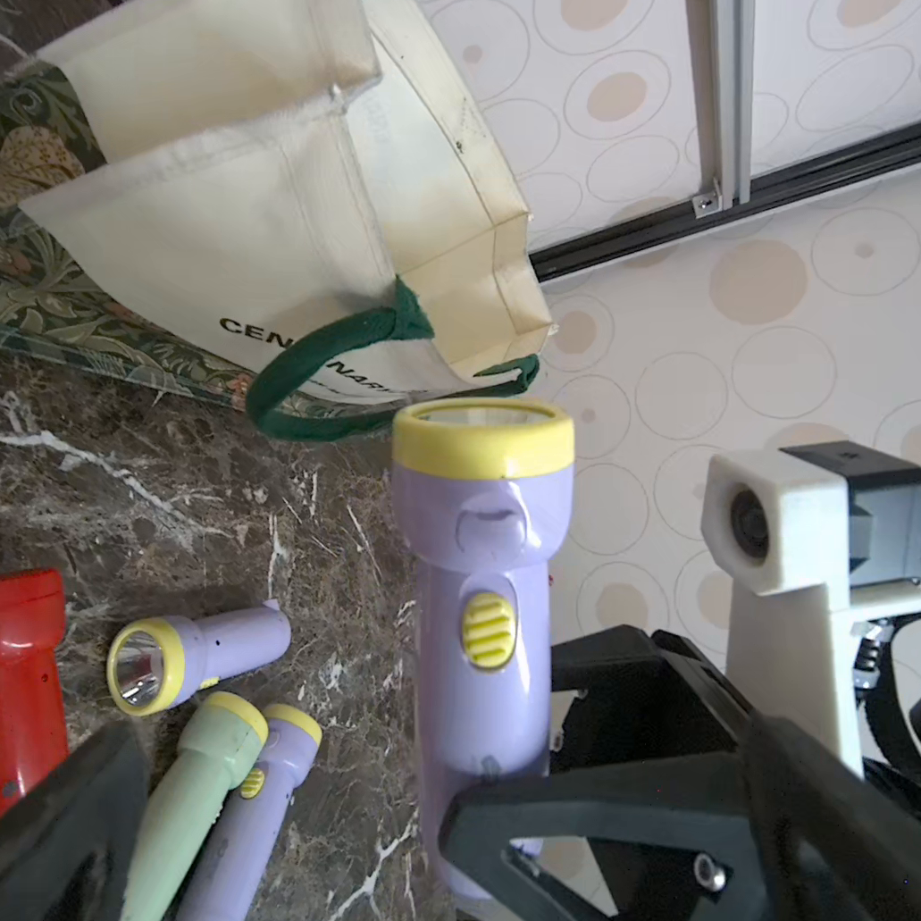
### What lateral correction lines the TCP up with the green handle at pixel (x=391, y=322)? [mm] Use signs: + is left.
19

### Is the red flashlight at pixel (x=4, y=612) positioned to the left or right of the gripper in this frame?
left

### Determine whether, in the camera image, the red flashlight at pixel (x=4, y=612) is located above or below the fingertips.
above

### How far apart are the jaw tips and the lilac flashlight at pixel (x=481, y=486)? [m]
0.050

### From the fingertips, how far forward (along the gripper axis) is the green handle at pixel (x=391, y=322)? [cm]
16.8

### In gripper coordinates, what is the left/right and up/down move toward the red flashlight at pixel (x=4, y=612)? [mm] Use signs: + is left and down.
(182, 94)

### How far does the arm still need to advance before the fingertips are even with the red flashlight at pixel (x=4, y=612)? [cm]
12.6

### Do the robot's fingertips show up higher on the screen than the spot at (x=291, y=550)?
no

